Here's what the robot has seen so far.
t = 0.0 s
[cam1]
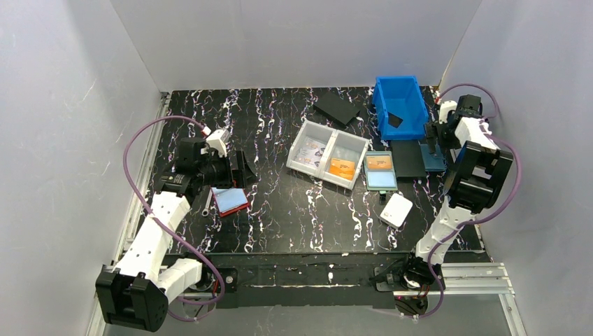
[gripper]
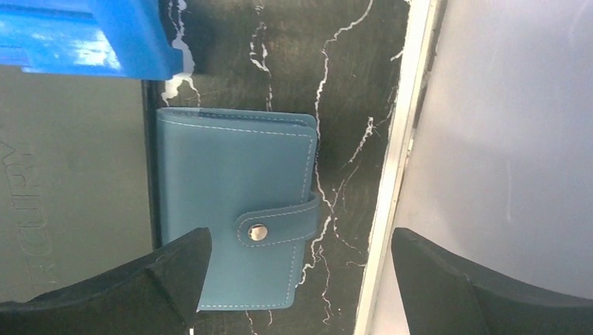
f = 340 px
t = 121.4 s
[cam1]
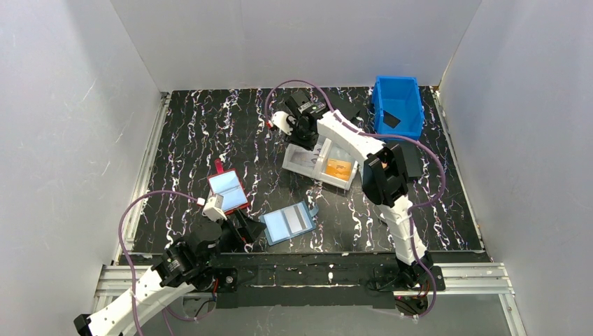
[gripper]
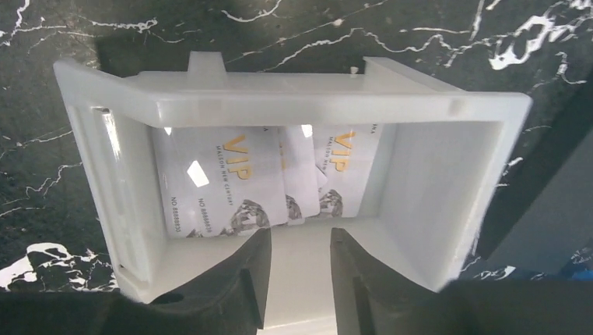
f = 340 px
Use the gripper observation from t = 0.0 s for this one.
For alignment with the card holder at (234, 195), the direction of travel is left.
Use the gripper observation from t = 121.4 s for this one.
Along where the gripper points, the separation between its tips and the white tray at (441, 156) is 42 millimetres.
